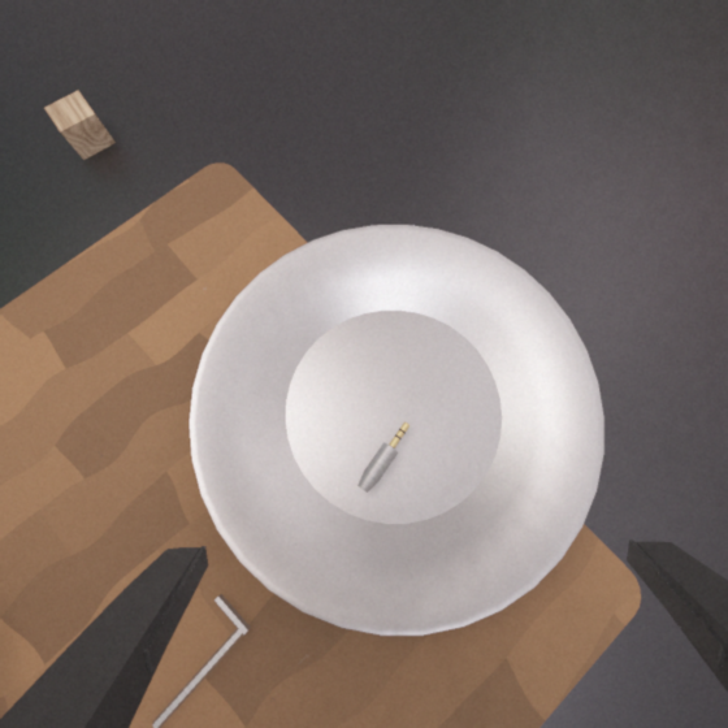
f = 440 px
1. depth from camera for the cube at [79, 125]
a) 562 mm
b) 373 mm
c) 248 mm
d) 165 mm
c) 248 mm
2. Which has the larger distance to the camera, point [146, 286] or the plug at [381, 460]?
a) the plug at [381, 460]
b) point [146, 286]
b) point [146, 286]
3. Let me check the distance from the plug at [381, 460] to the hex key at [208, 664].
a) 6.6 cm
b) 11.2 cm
b) 11.2 cm
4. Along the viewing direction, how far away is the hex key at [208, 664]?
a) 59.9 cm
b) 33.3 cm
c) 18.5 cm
c) 18.5 cm
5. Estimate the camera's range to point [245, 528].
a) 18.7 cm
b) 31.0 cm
a) 18.7 cm
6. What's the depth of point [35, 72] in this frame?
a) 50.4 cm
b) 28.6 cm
b) 28.6 cm
